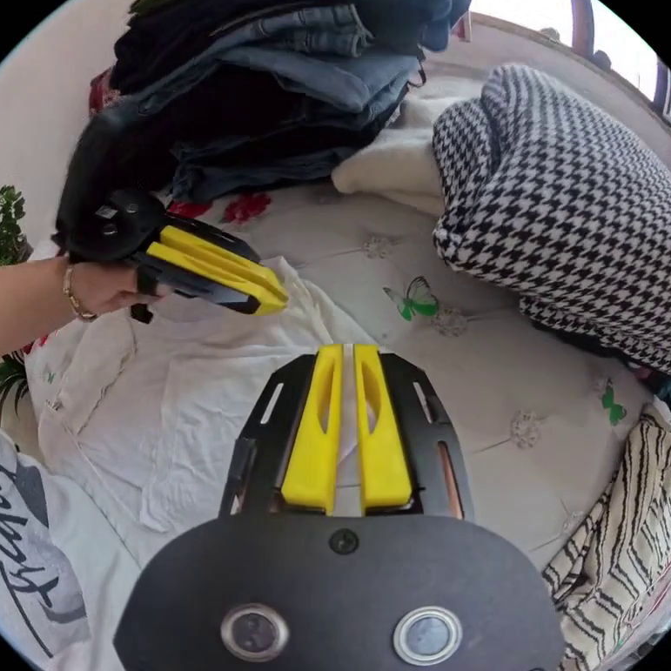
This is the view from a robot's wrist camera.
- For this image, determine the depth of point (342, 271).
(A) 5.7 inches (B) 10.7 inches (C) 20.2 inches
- B
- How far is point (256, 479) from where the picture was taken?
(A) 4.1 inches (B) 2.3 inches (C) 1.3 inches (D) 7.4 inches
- B
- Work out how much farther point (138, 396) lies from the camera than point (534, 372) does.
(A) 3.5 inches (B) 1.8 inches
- B
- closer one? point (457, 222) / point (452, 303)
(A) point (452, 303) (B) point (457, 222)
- B
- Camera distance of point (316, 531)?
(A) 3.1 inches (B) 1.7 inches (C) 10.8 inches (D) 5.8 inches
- B
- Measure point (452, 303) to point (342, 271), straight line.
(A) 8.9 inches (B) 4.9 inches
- B
